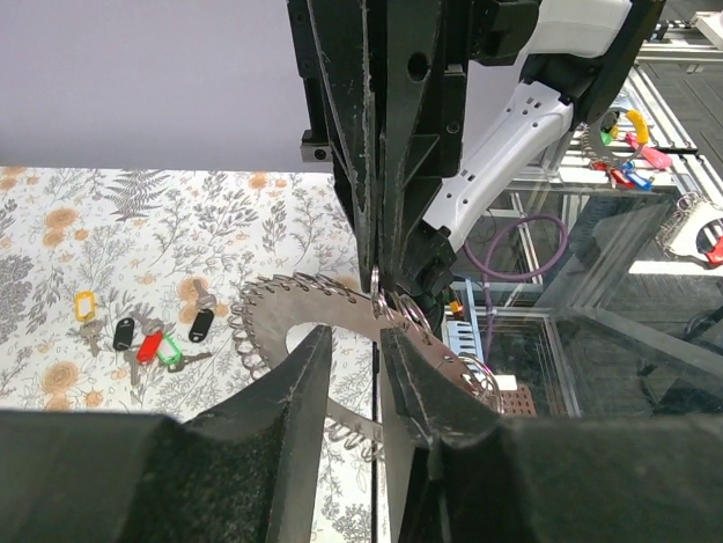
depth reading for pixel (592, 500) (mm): 30
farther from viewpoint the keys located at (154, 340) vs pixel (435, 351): keys located at (154, 340)
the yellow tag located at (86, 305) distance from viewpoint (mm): 583
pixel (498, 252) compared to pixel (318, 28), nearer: pixel (318, 28)
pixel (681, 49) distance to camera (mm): 1043
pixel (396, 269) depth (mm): 167
